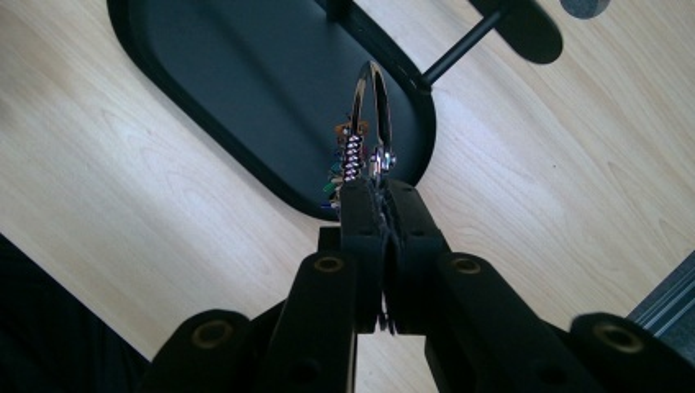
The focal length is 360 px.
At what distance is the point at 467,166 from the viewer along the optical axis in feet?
1.064

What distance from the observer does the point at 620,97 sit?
12.85 inches

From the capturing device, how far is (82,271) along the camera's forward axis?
316mm

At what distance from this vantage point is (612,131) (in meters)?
0.328

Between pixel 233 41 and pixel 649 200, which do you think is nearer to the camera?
pixel 233 41

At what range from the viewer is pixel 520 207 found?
329 millimetres

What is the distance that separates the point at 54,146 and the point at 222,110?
0.149m

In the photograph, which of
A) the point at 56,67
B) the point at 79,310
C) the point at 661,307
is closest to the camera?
the point at 56,67

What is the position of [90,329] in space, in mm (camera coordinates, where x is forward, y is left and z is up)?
(336, 243, -127)

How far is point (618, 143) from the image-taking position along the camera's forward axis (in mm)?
329

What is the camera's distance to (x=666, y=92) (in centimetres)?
32.8

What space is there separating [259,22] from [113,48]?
0.127 meters

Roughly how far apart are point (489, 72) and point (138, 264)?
0.360m

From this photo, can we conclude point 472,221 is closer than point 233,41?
No

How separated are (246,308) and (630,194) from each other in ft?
1.226

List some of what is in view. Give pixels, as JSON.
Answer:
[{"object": "ring", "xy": [372, 123]}]

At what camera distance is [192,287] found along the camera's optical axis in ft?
1.055

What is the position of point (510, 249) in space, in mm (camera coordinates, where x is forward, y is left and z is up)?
(331, -153, -50)
